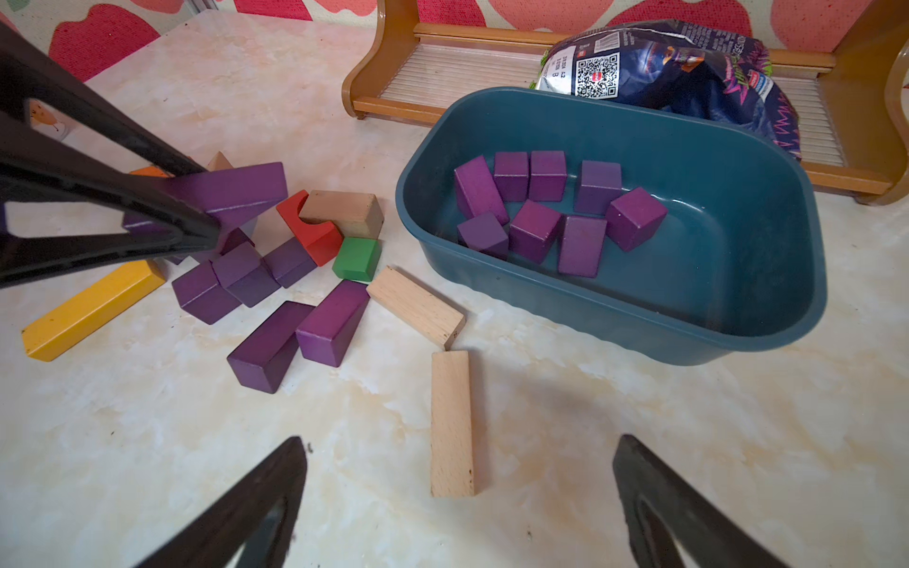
Given that the red arch won't move, must the binned bricks go left or right to reach it?
Answer:
Left
From the camera's view, is the green block located at [356, 259] to the right of my hand? (Y/N)
Answer:
N
Getting the green block located at [356, 259] to the yellow bar means moving it which way on screen, right or left?
Answer:
Left
